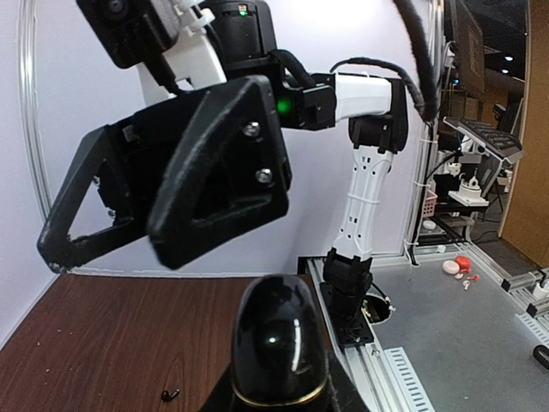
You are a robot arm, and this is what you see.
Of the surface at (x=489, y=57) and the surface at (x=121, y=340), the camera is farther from the surface at (x=489, y=57).
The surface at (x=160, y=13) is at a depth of 9.8 cm.
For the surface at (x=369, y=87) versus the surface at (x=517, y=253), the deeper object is the surface at (x=517, y=253).
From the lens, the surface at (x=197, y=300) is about 60.3 cm away.
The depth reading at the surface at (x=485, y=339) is 45.4 cm.
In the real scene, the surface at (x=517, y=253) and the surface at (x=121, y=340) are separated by 303.9 cm, point to point.
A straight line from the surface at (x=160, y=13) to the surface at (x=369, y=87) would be 30.3 cm long.
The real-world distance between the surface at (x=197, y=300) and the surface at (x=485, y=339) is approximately 62.5 cm.
